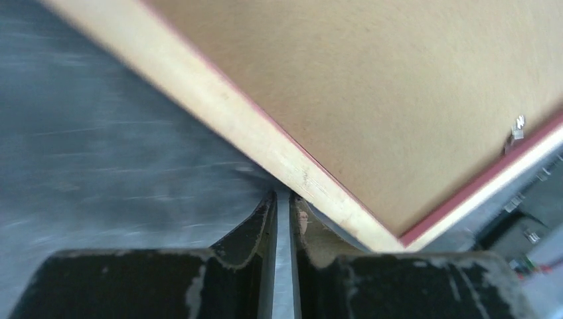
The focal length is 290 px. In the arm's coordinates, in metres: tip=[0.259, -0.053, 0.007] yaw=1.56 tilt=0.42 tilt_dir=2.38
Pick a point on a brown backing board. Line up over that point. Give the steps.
Brown backing board: pixel (396, 82)
Where the gripper would land: (281, 194)
Error right in the image ≈ 0.054 m
Error up in the image ≈ 0.056 m
Image right, in the arm's axes = (cos(yaw), sin(yaw)) = (cos(1.56), sin(1.56)) = (0.011, 1.000)
Image up, in the arm's axes = (-sin(yaw), cos(yaw)) = (-1.000, 0.011)
Move = error right · image right + error up · image up = 0.054 · (0.011, 1.000) + 0.056 · (-1.000, 0.011) = (-0.055, 0.055) m
New position = tip + move = (0.259, -0.053) + (-0.055, 0.055) = (0.204, 0.002) m
Length of the move = √((-0.055)² + 0.055²) = 0.078 m
Lined up to begin with (within 0.02 m)? 0.078 ≥ 0.02, so no
